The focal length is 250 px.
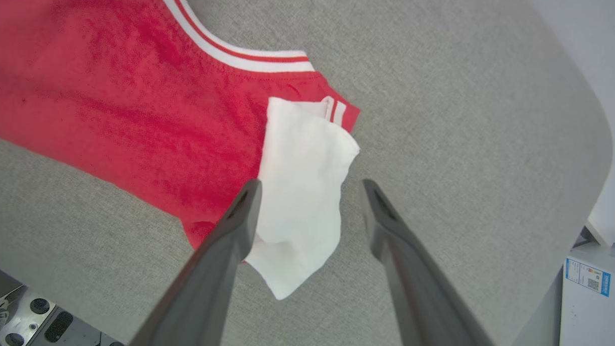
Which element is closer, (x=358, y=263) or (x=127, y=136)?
(x=127, y=136)

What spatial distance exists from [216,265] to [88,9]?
0.573ft

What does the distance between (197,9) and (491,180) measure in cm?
28.5

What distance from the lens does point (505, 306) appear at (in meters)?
0.254

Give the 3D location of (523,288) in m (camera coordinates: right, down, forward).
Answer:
(0.236, 0.127, 0.258)

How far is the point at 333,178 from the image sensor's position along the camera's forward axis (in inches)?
6.45

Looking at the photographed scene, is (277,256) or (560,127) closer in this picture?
(277,256)

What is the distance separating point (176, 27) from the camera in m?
0.148

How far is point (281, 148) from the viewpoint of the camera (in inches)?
5.94

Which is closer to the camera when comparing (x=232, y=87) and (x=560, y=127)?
(x=232, y=87)

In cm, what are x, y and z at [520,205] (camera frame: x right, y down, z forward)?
(21.6, 3.3, 24.3)

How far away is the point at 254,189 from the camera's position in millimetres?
98

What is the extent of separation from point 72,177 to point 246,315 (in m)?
0.164

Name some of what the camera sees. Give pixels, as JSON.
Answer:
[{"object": "perforated metal plate", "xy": [25, 326]}, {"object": "blue label", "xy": [589, 290]}]

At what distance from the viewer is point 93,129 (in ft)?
0.477

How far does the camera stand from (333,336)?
213 mm

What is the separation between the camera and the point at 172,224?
177 mm

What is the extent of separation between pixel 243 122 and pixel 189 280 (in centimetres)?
11.4
